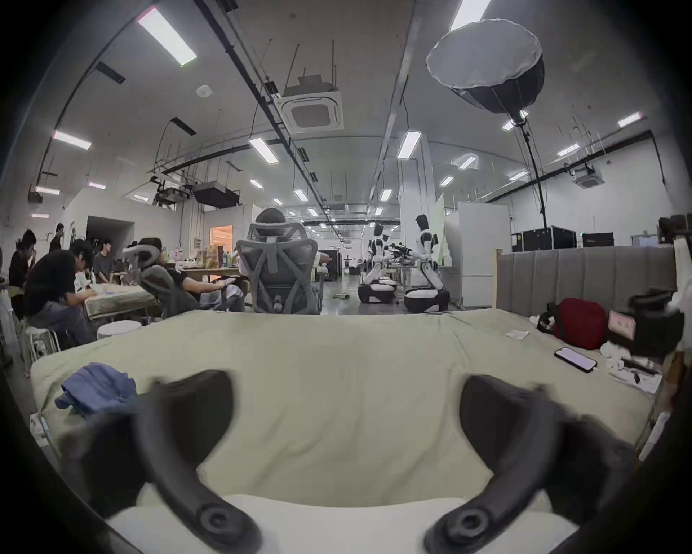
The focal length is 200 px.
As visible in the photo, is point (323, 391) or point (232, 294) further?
point (232, 294)

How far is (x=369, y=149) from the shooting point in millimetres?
5768

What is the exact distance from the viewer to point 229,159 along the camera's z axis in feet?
17.961

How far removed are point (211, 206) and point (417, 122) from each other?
7.394 m

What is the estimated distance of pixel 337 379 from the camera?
455mm

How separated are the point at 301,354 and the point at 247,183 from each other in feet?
26.092

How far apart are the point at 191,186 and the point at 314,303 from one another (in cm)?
715.4

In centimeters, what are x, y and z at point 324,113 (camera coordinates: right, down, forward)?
(-36.1, -266.2, 263.2)

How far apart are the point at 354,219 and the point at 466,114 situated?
530.6 cm

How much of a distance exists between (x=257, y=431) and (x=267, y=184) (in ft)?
26.688

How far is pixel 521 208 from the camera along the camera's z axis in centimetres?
514.5

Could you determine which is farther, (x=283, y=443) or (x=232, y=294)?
(x=232, y=294)

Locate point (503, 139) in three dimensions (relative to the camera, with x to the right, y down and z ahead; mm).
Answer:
(4879, -4297, 4190)

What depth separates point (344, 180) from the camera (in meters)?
7.417

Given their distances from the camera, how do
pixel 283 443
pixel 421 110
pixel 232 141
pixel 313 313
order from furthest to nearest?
pixel 232 141, pixel 421 110, pixel 313 313, pixel 283 443

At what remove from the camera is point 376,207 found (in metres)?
7.375

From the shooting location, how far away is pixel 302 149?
229.76 inches

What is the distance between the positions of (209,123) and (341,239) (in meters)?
5.778

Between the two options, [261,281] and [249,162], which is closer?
[261,281]

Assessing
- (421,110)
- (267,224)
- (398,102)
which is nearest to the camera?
(267,224)

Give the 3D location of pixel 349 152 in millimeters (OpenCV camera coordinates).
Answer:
(98, -4119, 5988)

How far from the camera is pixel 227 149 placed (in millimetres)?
4012

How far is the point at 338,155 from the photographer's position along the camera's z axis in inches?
242.15
